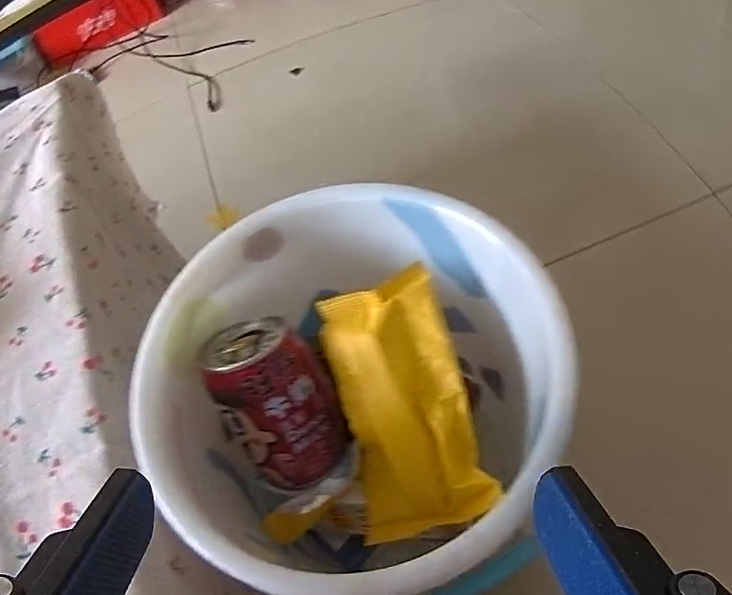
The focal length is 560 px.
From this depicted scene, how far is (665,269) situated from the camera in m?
0.568

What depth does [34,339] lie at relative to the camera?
9.87 inches

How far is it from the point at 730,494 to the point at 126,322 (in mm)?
536

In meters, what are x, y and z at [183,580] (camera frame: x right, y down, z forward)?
(-0.073, 0.114, 0.195)

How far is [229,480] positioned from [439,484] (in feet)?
0.363

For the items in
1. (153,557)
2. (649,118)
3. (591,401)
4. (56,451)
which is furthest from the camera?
(649,118)

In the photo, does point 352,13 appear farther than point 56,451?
Yes

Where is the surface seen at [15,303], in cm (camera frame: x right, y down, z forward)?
(-19.4, 0.1, 26.7)

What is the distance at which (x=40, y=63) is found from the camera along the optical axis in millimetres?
1018

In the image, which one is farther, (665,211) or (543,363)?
(665,211)

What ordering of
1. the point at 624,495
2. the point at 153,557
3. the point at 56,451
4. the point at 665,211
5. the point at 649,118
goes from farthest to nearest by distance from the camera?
the point at 649,118, the point at 665,211, the point at 624,495, the point at 56,451, the point at 153,557

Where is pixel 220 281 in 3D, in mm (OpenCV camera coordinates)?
(-72, -8, 270)

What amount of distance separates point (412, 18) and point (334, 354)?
0.824 m

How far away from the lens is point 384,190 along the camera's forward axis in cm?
26.6

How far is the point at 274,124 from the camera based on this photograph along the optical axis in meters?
0.788

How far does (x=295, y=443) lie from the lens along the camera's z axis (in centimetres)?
26.6

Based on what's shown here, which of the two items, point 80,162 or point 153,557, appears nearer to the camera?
point 153,557

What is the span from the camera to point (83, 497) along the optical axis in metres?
0.202

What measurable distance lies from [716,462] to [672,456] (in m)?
0.050

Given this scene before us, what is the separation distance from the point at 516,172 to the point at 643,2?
56.7 cm

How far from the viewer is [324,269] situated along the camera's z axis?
30.3 centimetres

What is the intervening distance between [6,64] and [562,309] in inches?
49.55

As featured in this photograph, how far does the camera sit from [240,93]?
33.45 inches
